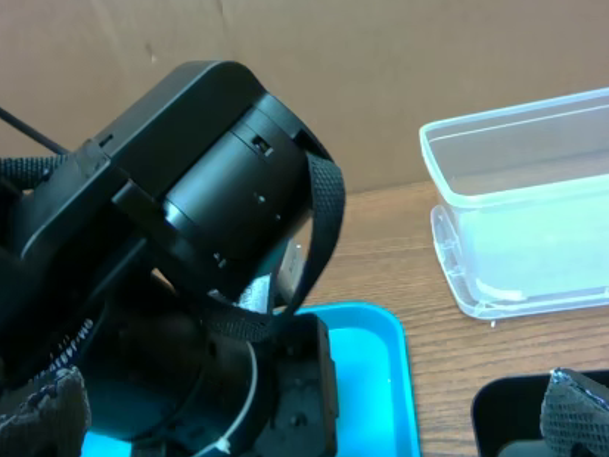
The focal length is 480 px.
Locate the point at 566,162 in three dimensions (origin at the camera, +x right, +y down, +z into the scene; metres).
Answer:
(0.268, -0.067, 0.479)

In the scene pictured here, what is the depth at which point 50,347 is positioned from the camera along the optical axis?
0.441 ft

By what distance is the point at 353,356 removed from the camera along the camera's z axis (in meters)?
0.364

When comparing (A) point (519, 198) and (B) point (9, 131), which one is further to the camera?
(B) point (9, 131)

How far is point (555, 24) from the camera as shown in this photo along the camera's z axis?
51.0cm

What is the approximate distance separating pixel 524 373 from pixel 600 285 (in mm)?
100

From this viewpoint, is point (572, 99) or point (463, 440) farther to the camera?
point (572, 99)

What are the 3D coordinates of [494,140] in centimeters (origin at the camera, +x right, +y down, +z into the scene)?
(19.0, -8.8, 47.1)

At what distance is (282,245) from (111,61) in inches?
20.66

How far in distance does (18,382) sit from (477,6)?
0.543 metres

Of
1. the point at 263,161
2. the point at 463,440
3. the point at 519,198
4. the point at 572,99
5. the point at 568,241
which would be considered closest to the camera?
the point at 263,161

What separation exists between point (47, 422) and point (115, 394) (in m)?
0.068

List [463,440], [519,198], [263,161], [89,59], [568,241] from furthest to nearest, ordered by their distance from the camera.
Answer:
[89,59]
[568,241]
[519,198]
[463,440]
[263,161]

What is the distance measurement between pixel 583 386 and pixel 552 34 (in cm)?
54.5

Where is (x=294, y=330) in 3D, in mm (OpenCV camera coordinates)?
(-5, 48, 228)

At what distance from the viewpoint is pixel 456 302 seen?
0.394m

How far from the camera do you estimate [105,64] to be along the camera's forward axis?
587 mm

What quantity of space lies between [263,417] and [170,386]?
0.057 meters

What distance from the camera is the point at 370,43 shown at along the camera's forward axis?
541mm

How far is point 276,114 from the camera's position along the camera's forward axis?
0.504 ft

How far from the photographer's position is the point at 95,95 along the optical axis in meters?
0.609

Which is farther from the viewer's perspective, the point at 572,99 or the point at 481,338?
the point at 572,99

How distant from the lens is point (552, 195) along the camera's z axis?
0.308 m
